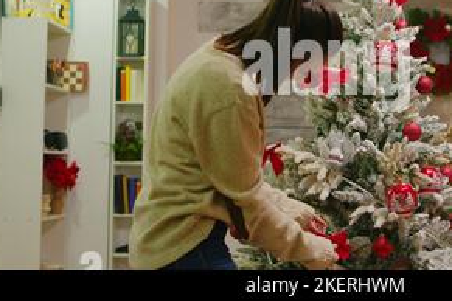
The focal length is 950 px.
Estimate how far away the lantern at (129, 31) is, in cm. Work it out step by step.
Endpoints: (132, 5), (132, 57)
True size ≈ 28.0 cm
Apparent size = 57 − 5 = 52 px
Depth = focal length × true size ÷ apparent size = 950 × 28.0 ÷ 52 = 511.5 cm
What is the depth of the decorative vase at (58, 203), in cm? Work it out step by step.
Endpoints: (59, 188), (55, 214)
True size ≈ 13.4 cm
Apparent size = √((59 − 55)² + (214 − 188)²) = 26 px
Depth = focal length × true size ÷ apparent size = 950 × 13.4 ÷ 26 = 489.6 cm
